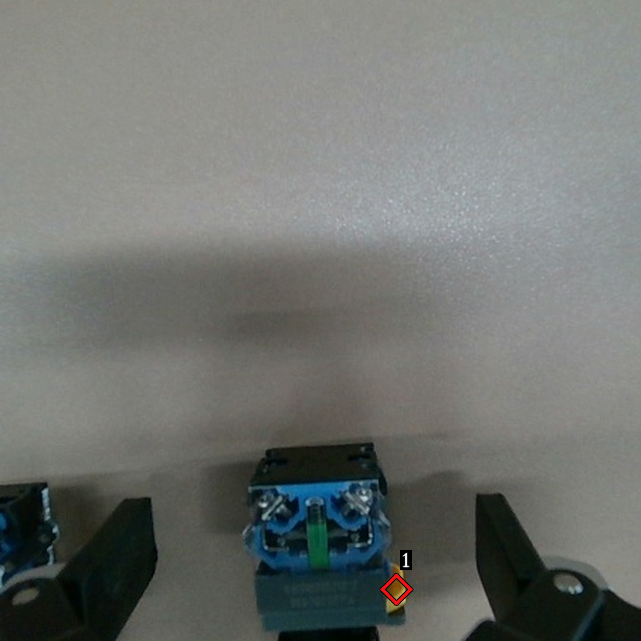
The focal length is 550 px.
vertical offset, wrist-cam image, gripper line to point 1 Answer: down by 0.014 meters
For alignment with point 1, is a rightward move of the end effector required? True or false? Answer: true
